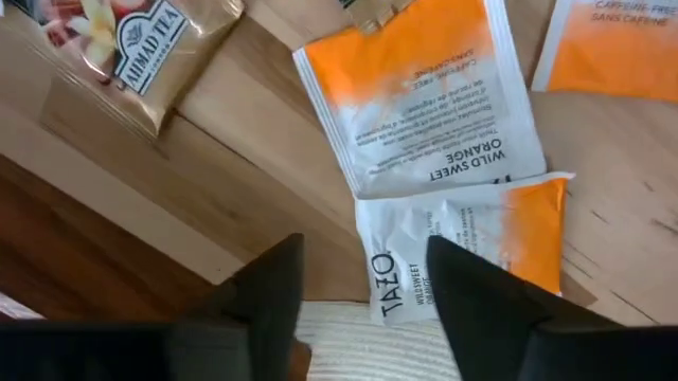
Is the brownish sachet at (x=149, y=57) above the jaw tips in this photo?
yes

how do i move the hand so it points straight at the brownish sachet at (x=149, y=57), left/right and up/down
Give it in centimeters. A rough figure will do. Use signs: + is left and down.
(+8, -6)

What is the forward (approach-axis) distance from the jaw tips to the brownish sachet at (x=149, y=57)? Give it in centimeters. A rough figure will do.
3

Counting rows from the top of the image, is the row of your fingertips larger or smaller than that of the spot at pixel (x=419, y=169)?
larger

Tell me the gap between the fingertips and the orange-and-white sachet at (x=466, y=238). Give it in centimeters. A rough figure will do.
5

